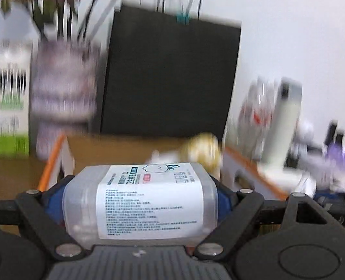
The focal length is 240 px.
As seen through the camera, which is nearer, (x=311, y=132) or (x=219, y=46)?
(x=219, y=46)

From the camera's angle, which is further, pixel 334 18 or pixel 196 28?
pixel 334 18

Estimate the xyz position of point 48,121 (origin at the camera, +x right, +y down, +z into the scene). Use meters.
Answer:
(-0.233, -0.033, 0.416)

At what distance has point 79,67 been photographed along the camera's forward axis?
0.391 meters

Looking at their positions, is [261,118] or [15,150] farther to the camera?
[261,118]

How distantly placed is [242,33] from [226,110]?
9.52 inches

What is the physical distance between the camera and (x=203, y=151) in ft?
1.133

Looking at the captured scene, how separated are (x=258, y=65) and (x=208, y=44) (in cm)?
24.0

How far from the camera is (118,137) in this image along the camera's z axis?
1.503ft

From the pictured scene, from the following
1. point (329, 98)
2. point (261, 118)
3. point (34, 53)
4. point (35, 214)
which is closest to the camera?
point (35, 214)

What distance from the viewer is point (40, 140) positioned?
438 millimetres

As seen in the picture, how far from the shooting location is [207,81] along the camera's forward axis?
47.5cm

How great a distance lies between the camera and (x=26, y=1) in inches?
12.25

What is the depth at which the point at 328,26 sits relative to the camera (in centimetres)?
64.9

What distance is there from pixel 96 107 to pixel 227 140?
322 mm

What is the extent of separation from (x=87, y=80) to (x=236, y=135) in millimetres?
401

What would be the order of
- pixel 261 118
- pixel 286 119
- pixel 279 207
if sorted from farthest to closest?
pixel 261 118, pixel 286 119, pixel 279 207

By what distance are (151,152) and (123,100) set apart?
0.371 ft

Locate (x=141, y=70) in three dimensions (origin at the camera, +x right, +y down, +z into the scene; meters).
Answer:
(-0.057, -0.130, 0.439)

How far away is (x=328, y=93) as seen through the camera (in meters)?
0.736

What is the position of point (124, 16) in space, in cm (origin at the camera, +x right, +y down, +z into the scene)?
(-8.4, -22.6, 39.8)

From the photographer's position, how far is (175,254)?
6.1 centimetres

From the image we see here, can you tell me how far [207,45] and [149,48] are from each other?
0.387ft
